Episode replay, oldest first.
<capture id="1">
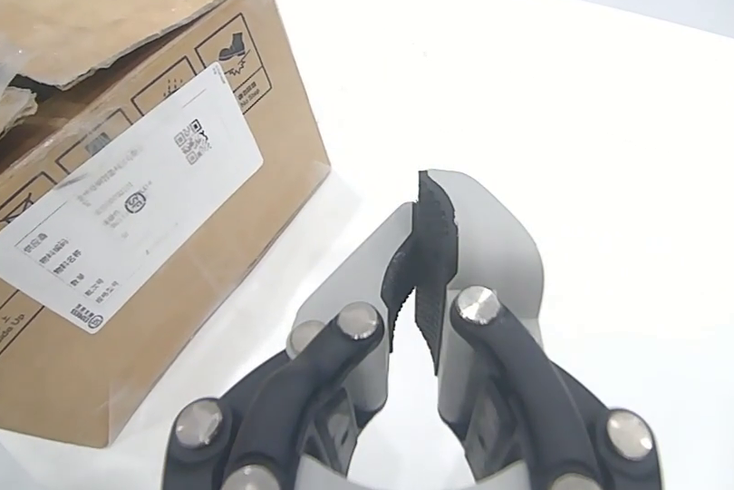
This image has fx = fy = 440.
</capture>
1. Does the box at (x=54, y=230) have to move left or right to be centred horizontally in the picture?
right
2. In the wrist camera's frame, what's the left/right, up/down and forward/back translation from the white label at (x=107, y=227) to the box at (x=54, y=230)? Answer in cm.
left: 0.8, then down: 0.1, then back: 2.1
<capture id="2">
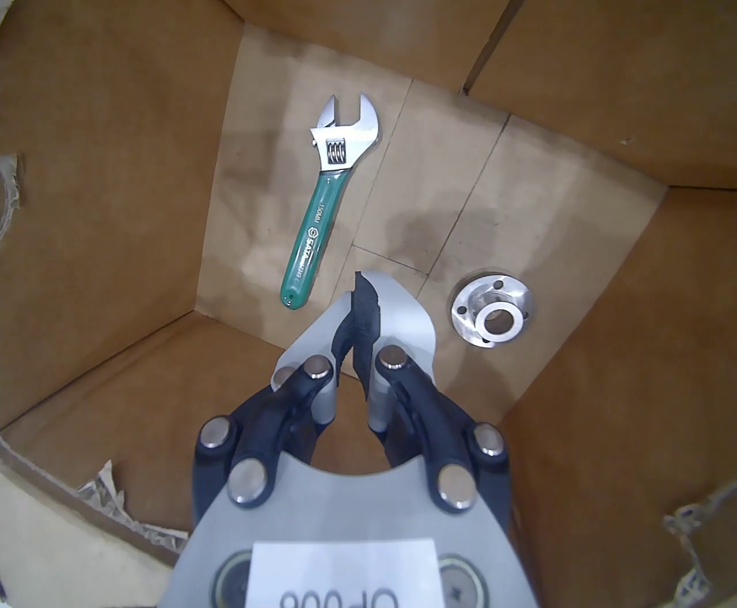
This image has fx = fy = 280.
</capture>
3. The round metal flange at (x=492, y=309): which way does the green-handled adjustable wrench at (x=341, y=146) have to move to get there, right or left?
right
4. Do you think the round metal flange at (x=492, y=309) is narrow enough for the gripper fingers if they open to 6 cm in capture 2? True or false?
true
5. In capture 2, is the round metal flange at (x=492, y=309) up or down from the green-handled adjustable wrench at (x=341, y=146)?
down
